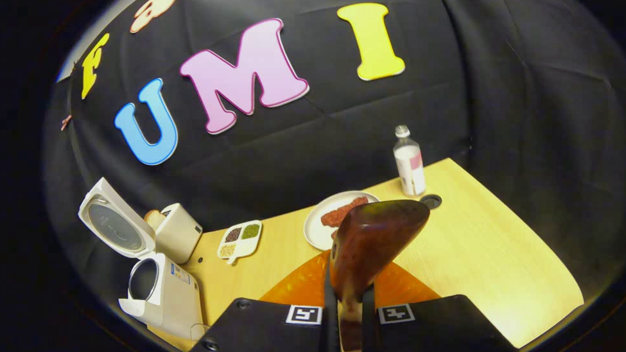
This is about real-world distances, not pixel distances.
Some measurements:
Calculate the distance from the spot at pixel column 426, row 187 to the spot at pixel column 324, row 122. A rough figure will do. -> about 353 millimeters
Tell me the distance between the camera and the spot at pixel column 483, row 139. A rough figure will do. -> about 551 millimeters
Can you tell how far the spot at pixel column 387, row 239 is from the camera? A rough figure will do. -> about 61 millimeters
